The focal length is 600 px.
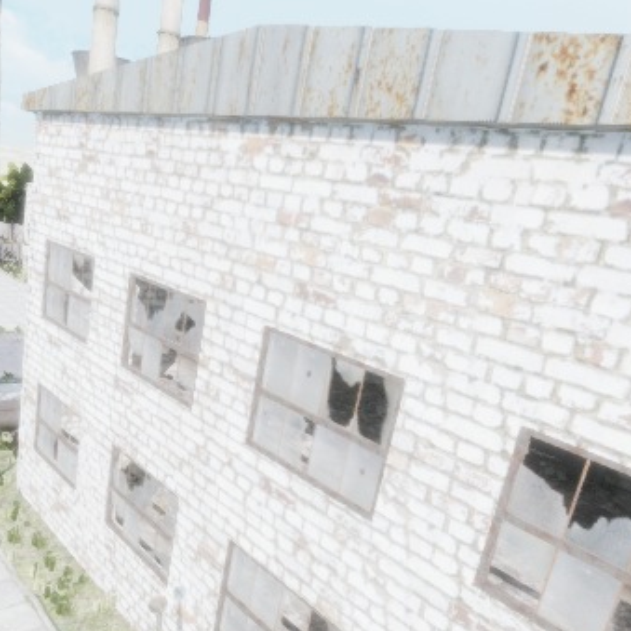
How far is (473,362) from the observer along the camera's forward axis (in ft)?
23.5

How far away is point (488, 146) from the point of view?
7.15m

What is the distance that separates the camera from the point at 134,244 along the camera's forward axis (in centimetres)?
1259

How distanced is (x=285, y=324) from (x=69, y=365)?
808cm

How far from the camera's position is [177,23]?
63822mm

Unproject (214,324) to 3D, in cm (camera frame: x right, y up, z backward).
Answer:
(-183, -21, -1067)

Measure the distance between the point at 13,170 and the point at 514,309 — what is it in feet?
209

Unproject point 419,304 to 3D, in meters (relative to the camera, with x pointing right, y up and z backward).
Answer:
(1.30, 0.10, -7.71)

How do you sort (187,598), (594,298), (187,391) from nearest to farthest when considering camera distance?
1. (594,298)
2. (187,598)
3. (187,391)

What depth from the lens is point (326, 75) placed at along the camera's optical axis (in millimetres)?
8486

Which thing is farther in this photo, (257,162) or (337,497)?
(257,162)

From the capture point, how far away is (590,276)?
20.7ft

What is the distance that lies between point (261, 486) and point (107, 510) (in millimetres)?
5953

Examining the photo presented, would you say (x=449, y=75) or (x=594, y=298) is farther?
(x=449, y=75)

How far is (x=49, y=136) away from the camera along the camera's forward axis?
15.5m

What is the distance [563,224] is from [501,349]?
1.46 meters

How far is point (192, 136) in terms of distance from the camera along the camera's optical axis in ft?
36.6

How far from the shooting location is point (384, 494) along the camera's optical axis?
315 inches

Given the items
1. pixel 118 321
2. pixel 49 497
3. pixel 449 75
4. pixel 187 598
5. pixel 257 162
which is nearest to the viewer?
pixel 449 75

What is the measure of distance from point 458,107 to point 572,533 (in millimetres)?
8687

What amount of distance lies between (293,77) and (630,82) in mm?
4594

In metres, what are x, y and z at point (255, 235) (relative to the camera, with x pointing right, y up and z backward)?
(-1.00, 1.26, -9.91)

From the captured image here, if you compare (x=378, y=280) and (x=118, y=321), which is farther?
(x=118, y=321)
